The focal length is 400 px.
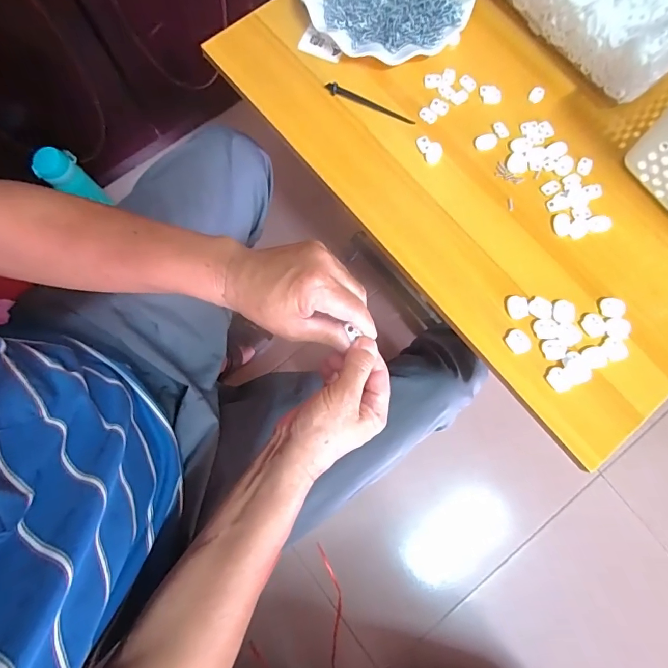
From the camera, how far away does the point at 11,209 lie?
31.2cm

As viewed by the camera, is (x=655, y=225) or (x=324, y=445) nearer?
(x=324, y=445)

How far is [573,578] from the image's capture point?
0.986 m

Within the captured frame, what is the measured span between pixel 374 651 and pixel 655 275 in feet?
2.671

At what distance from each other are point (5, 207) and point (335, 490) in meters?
0.384

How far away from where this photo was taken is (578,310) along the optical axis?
39.2 centimetres

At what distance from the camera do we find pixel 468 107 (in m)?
0.438

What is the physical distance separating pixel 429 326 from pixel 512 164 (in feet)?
1.340

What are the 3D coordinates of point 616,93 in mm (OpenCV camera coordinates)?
(293, -249, 416)

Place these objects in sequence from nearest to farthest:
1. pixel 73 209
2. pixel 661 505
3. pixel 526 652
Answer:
pixel 73 209
pixel 526 652
pixel 661 505

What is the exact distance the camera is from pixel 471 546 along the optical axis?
2.759ft

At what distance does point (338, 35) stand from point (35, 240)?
36.8cm

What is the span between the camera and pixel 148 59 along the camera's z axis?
0.775 m

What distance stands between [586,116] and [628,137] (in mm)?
51

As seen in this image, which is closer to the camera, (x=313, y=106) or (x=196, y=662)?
(x=196, y=662)

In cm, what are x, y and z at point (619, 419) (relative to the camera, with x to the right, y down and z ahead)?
(26.3, 7.9, 37.0)

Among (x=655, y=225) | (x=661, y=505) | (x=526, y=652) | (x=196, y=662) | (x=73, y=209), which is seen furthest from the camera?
(x=661, y=505)

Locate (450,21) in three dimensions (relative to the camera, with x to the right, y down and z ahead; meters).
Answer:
(0.126, -0.338, 0.433)

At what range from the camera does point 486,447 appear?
2.815 ft

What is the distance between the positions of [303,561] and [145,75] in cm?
101.3

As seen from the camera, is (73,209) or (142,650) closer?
(142,650)

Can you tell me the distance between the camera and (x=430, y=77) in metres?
0.443

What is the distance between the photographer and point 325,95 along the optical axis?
440 millimetres
